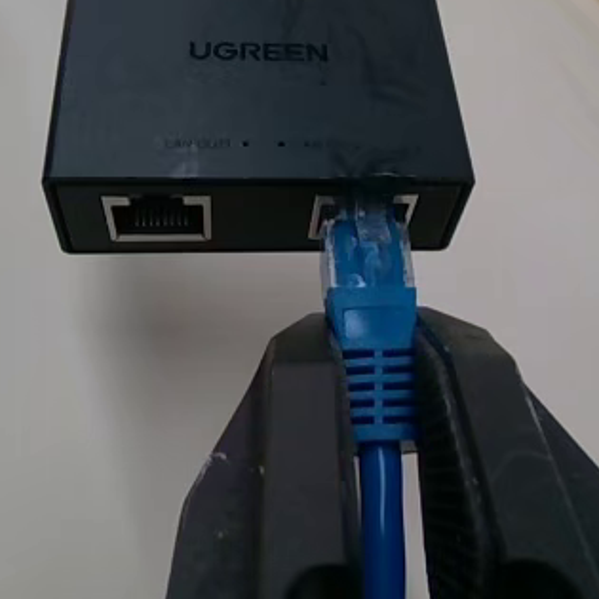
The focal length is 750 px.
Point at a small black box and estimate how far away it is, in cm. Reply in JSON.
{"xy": [242, 88], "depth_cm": 10.3}
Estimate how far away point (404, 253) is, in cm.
10.0
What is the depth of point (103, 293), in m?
0.148
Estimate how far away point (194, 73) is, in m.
0.103
